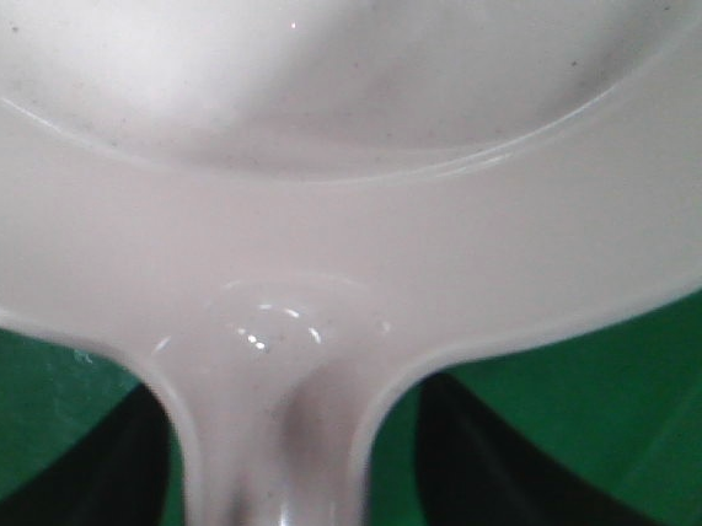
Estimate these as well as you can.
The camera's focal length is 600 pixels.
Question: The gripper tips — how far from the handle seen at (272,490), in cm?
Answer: The handle seen at (272,490) is 2.6 cm away.

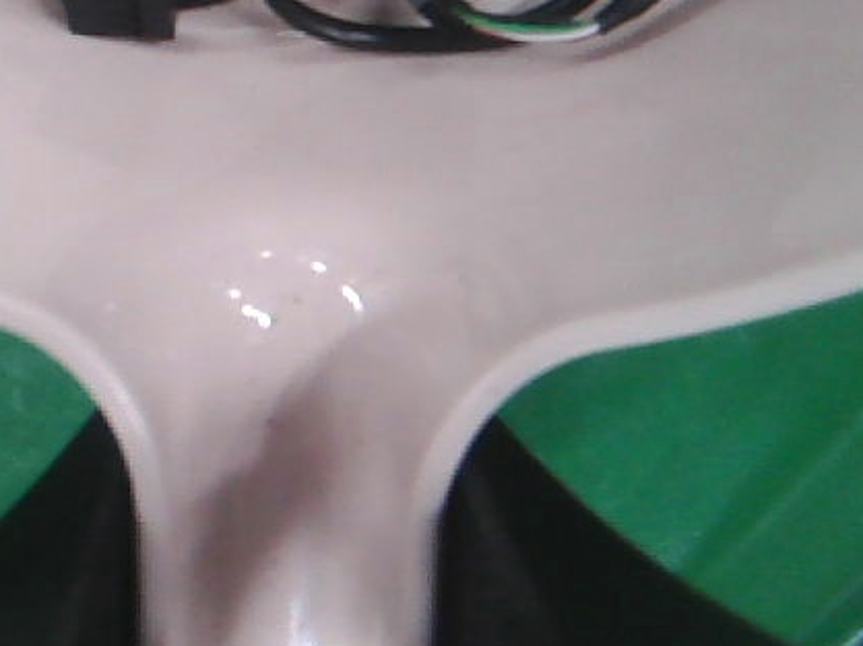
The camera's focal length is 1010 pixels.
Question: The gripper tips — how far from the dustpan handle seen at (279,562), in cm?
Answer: The dustpan handle seen at (279,562) is 2.5 cm away.

